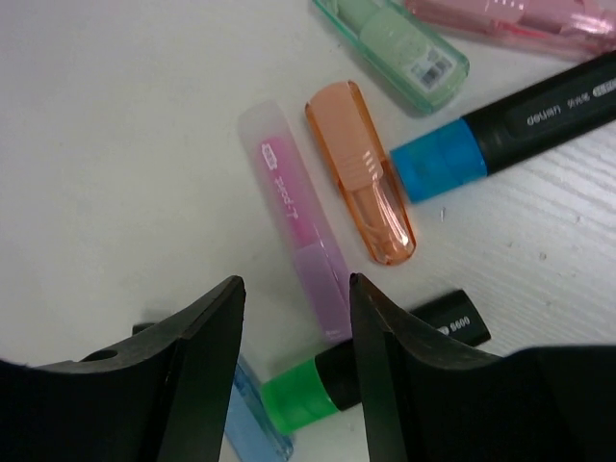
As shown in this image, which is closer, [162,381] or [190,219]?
[162,381]

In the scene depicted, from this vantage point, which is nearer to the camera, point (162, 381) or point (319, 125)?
point (162, 381)

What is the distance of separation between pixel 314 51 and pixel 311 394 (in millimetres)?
161

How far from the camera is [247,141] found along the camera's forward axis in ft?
0.639

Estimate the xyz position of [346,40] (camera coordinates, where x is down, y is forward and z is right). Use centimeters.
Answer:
(-9.1, 17.8, 1.7)

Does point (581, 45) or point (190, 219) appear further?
point (190, 219)

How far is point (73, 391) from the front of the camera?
0.046 meters

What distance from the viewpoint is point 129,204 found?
0.218 m

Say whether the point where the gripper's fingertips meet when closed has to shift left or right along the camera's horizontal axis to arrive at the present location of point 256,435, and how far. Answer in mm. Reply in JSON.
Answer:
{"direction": "left", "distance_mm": 21}

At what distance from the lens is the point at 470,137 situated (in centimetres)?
14.9

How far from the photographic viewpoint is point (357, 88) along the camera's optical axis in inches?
6.66

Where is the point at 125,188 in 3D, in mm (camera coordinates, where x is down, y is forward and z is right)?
(-26, 219, -107)

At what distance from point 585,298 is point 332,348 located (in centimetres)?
10.6

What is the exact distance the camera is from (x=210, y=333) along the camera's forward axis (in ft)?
0.322

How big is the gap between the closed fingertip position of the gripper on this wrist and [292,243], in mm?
30

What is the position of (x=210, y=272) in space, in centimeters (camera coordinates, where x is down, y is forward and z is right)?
(2.1, 20.2, -5.3)

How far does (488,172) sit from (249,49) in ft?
0.430

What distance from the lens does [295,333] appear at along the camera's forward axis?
0.188 meters

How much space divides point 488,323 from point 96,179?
22.5cm

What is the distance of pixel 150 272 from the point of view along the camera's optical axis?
214mm

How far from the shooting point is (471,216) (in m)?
0.163

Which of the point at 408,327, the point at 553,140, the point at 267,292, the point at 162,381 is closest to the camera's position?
the point at 162,381

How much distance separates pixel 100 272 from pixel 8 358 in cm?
10.1

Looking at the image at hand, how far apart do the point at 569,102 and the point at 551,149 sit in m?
0.020

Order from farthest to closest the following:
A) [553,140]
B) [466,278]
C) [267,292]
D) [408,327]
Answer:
1. [267,292]
2. [466,278]
3. [553,140]
4. [408,327]

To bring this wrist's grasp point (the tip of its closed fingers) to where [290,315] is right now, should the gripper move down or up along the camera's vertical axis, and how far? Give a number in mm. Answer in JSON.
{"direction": "down", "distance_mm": 21}

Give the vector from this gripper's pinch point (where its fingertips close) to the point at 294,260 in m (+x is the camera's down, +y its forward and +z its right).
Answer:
(-0.007, 0.024, -0.002)
